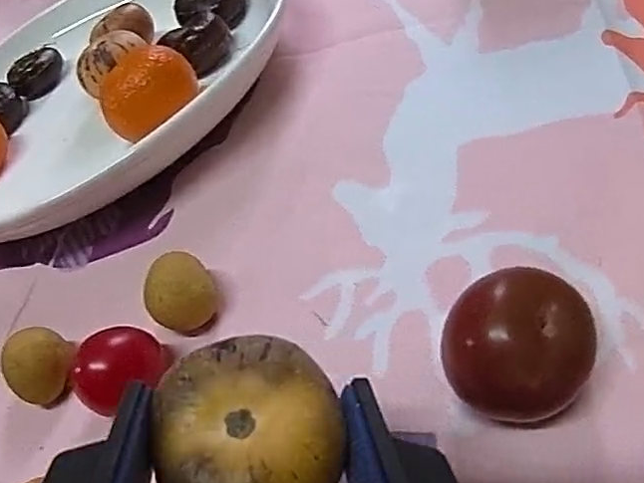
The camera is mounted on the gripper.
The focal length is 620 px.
> is the white oval plate at (41, 174) left or right of the small yellow-brown round fruit at (179, 291) in this picture?
left
> Where is the small yellow-brown round fruit at (179, 291) vertically in the frame compared to the white oval plate at (41, 174), up or down?
down
> would the small yellow-brown round fruit at (179, 291) travel farther from the camera or closer to it on its way to the white oval plate at (41, 174)?
farther
> Hey, quick question: would the small yellow-brown round fruit at (179, 291) be narrow enough for the gripper if the fingers open to 5 centimeters? Answer yes or no.
yes
